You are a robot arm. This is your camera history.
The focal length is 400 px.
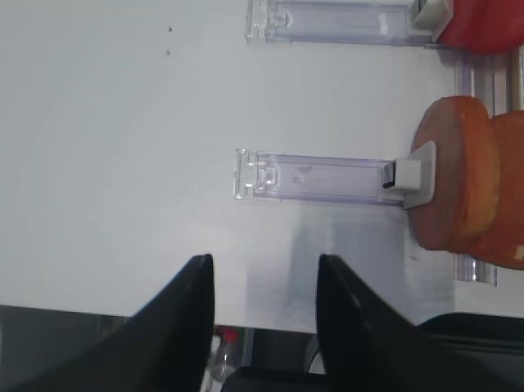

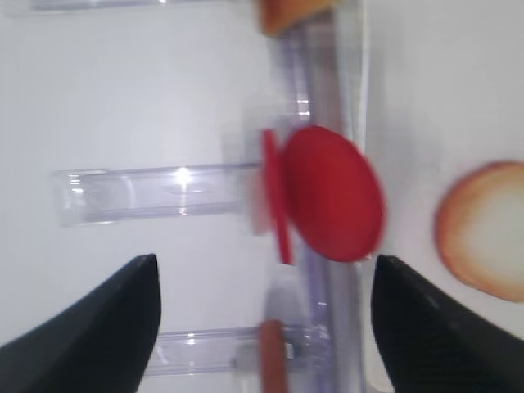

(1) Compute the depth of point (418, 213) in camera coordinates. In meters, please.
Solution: Around 0.29 meters
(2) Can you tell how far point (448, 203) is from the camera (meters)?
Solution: Around 0.29 meters
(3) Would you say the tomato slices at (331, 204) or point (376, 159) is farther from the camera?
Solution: Point (376, 159)
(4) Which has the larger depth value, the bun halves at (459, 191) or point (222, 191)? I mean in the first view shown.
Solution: Point (222, 191)
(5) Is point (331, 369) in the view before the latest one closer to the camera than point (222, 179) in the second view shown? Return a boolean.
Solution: True
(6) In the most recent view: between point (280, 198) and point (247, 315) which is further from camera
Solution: Point (247, 315)
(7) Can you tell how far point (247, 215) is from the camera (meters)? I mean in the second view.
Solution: Around 0.29 meters
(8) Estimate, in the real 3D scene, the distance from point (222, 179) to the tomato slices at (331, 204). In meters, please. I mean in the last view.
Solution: Around 0.10 meters
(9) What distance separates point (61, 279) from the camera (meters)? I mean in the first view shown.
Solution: Around 0.31 meters
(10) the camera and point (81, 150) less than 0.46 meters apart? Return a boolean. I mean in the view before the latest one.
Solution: True
